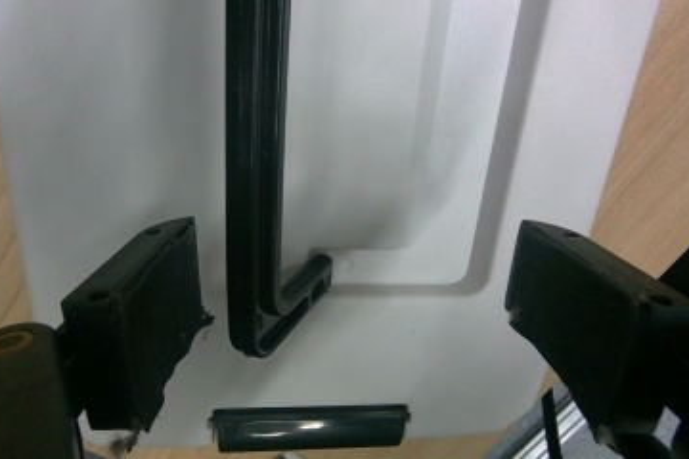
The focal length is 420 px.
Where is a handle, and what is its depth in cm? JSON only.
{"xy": [255, 144], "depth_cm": 7.7}
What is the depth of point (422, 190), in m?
0.13
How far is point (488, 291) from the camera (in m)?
0.14
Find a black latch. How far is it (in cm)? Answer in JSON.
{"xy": [311, 427], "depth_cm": 14.9}
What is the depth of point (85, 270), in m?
0.12
